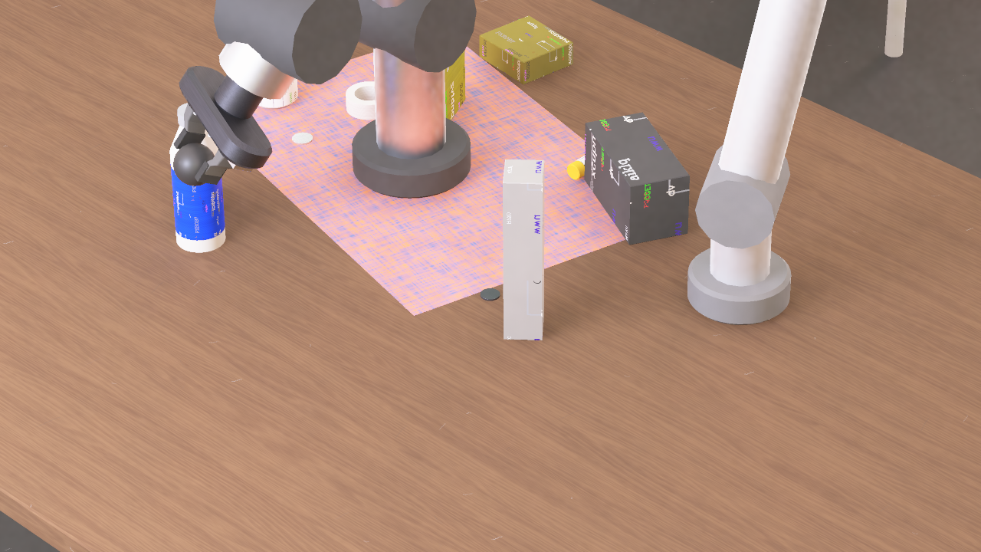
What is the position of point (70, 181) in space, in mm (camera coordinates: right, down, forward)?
(-451, -102, 3409)

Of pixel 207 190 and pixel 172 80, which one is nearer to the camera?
pixel 207 190

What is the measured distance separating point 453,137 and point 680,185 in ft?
0.91

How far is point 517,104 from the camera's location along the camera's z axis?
3.53 meters

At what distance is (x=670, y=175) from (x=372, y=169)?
325 mm

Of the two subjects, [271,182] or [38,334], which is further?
[271,182]

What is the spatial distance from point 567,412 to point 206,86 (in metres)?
0.48

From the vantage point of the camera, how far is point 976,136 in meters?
4.74

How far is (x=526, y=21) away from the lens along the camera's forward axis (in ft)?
11.90

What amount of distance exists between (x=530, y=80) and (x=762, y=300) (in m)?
0.53

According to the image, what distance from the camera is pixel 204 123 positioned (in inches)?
121.93

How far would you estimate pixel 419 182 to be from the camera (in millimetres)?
3360

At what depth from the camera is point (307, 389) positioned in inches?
121.72

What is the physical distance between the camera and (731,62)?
4928 millimetres

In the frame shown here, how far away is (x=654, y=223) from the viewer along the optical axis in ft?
10.80

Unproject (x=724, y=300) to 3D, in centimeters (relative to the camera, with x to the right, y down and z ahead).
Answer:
(23.3, 2.5, 316.0)

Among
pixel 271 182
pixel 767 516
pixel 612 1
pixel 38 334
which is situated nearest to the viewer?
pixel 767 516

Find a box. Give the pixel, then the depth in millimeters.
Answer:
(526, 50), 3574 millimeters
